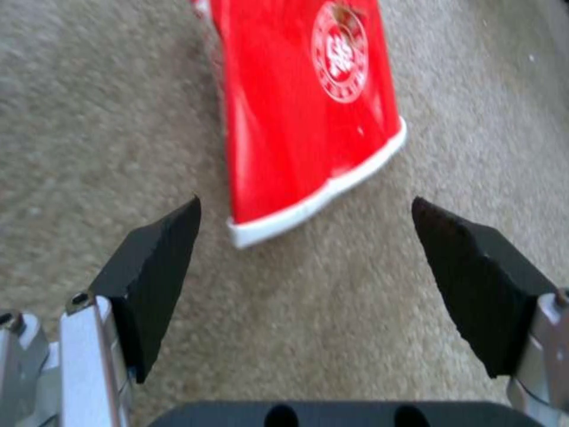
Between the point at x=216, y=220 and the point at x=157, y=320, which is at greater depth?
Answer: the point at x=216, y=220
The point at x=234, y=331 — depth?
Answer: approx. 12.0 cm
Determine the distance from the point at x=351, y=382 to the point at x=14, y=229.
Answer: approx. 14.2 cm
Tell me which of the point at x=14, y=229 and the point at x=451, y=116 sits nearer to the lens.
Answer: the point at x=14, y=229
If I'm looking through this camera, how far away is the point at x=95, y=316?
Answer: approx. 6.9 cm
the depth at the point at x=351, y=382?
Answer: approx. 14.0 cm
